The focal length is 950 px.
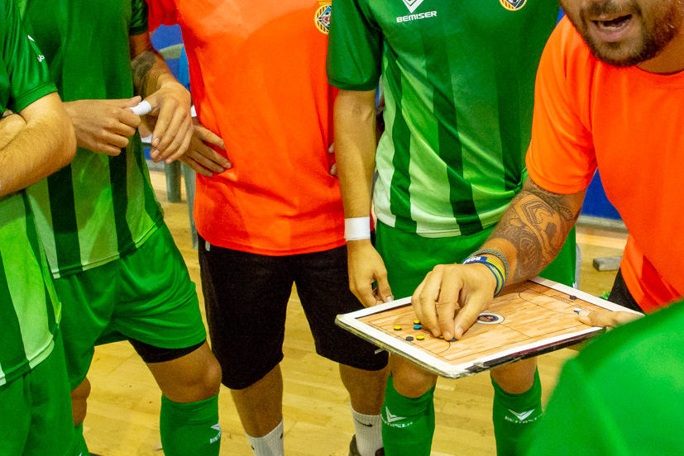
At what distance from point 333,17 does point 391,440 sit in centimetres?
129

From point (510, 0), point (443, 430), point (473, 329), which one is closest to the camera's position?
point (473, 329)

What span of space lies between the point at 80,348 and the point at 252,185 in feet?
2.28

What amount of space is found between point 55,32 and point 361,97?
35.4 inches

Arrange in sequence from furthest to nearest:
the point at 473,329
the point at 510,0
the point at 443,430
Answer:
the point at 443,430 → the point at 510,0 → the point at 473,329

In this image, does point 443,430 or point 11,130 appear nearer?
point 11,130

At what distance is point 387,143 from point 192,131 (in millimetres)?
592

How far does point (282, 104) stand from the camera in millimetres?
2926

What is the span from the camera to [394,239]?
2930 millimetres

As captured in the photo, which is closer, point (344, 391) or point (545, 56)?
point (545, 56)

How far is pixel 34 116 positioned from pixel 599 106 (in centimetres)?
129

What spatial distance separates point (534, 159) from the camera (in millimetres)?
2351

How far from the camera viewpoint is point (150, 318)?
2813mm

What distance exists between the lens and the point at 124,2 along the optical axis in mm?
2820

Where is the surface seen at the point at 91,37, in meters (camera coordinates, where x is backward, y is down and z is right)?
(-2.73, -0.55, -0.72)

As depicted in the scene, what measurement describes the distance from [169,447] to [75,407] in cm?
33

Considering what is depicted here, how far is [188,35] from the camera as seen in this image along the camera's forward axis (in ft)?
9.78

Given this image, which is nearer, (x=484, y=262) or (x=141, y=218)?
(x=484, y=262)

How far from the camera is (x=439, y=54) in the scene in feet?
8.95

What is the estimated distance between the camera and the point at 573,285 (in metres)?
2.92

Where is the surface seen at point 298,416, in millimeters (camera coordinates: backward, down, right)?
(-3818, 736, -169)

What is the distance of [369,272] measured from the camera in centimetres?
289

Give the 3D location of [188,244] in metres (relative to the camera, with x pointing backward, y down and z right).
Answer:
(-5.48, 0.09, -0.87)
